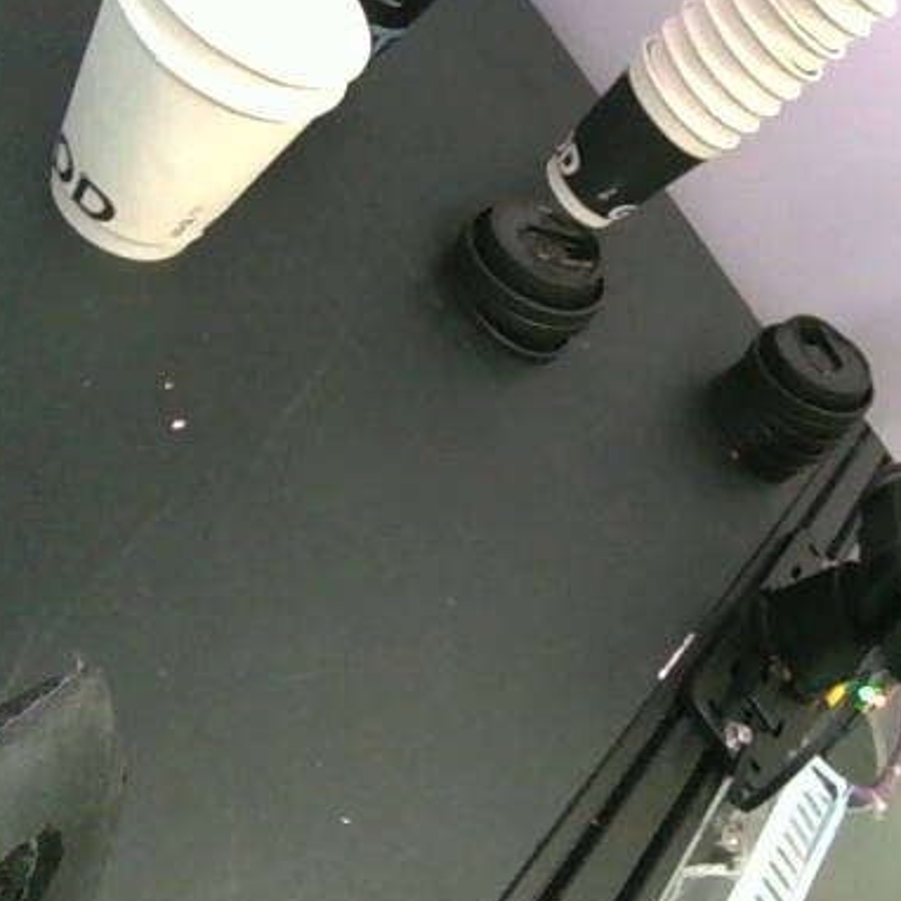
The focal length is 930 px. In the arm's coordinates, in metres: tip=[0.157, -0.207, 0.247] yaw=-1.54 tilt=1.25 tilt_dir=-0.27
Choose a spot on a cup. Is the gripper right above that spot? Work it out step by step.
Cup: pixel (206, 71)
Where the gripper would land: below the image
Offset right in the image ≈ -0.041 m
Offset up in the image ≈ 0.251 m
Image right, in the arm's axes = (cos(yaw), sin(yaw)) = (cos(-1.54), sin(-1.54)) = (0.031, -1.000)
Image up, in the arm's axes = (-sin(yaw), cos(yaw)) = (1.000, 0.031)
Move = offset right · image right + offset up · image up = -0.041 · (0.031, -1.000) + 0.251 · (1.000, 0.031) = (0.250, 0.049) m
New position = tip + move = (0.157, -0.207) + (0.250, 0.049) = (0.407, -0.158) m
Distance to move = √(0.250² + 0.049²) = 0.255 m
Lined up (within 0.02 m)? 0.255 ≥ 0.02, so no
